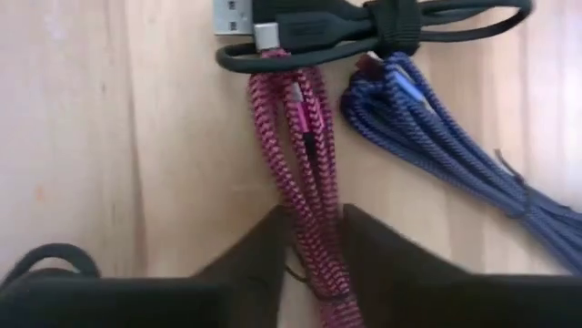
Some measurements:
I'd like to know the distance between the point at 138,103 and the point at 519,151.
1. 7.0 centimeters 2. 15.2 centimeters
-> 2
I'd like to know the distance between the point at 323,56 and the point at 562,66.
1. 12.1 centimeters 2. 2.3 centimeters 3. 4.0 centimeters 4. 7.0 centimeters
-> 1
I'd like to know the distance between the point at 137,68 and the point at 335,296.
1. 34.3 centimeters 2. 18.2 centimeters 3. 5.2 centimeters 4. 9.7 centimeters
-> 4
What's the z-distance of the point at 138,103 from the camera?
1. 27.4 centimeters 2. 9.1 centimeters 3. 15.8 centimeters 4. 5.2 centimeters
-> 2
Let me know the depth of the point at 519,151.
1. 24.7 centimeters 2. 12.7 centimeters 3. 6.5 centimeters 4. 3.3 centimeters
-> 2
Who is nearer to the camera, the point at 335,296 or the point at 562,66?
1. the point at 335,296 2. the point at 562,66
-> 1
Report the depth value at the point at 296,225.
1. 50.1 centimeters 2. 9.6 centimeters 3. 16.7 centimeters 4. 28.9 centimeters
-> 2
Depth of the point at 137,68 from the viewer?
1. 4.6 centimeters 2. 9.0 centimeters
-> 2
